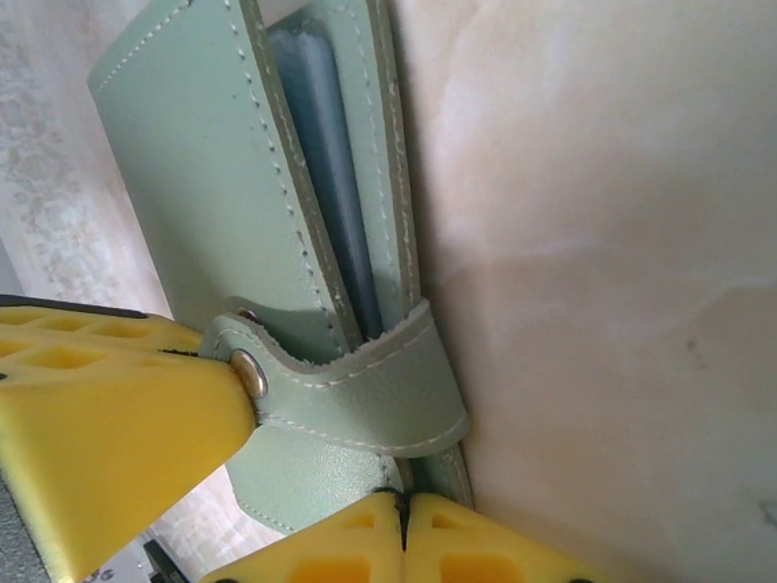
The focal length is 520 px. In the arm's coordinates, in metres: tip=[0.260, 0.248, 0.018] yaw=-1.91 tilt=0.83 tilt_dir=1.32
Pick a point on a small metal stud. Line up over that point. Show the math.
Small metal stud: at (246, 365)
Spot straight below the gripper: (437, 498)
Gap right in the picture: about -0.025 m
Gap up in the picture: about 0.027 m
Picture right, in the arm's axes = (cos(yaw), sin(yaw)) = (cos(-1.91), sin(-1.91)) = (-0.333, -0.943)
Picture up, in the arm's axes = (-sin(yaw), cos(yaw)) = (0.943, -0.333)
Move = gap right * picture right + gap up * picture up = -0.025 * (-0.333, -0.943) + 0.027 * (0.943, -0.333) = (0.034, 0.015) m
New position = tip + move = (0.260, 0.248) + (0.034, 0.015) = (0.294, 0.263) m
Distance to move = sqrt(0.034^2 + 0.015^2) = 0.037 m
Lined up already (within 0.02 m)? 0.037 >= 0.02, so no
